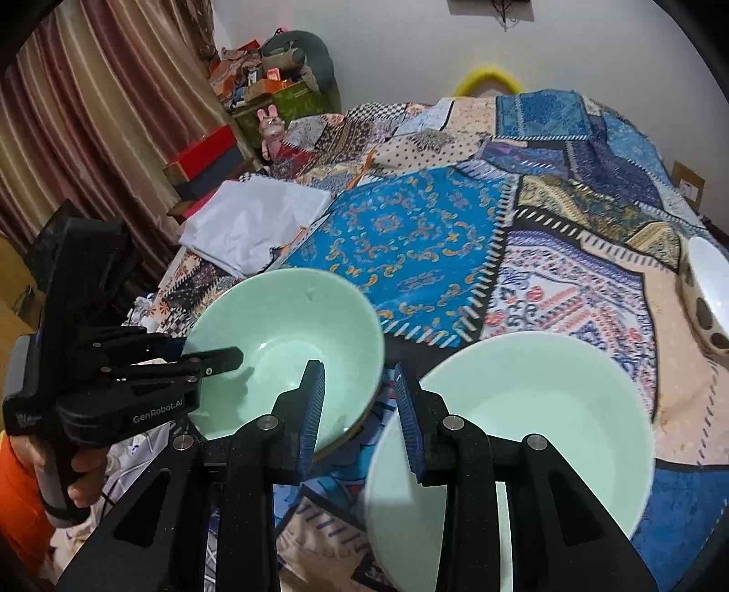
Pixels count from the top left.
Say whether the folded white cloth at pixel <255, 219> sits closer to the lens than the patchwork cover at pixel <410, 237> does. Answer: No.
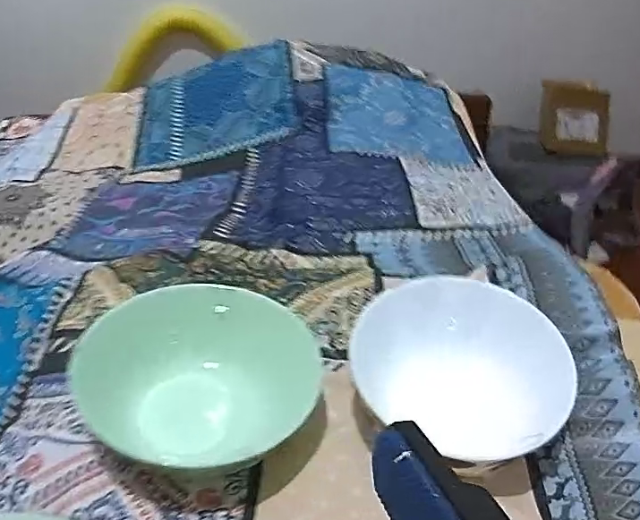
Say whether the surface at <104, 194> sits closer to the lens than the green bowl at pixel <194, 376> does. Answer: No.
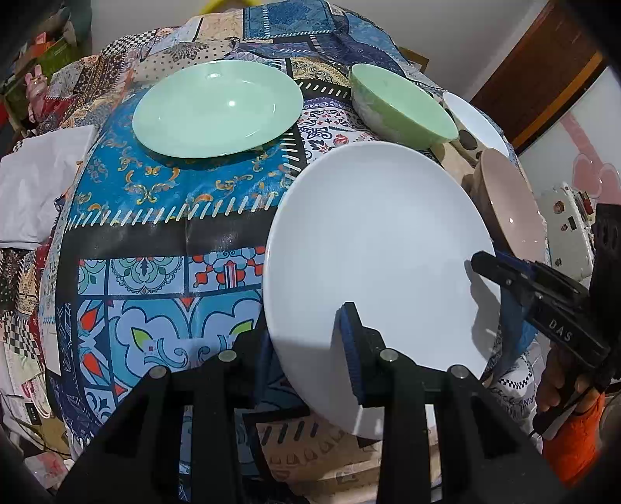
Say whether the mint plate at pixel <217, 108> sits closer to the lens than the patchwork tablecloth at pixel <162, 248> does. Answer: No.
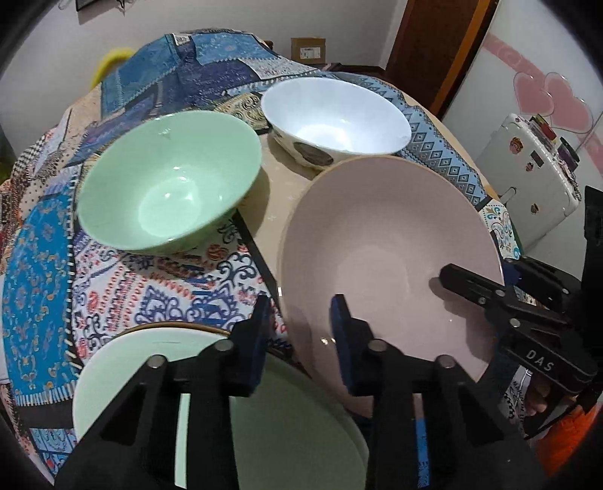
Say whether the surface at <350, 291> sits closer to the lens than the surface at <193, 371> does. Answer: No.
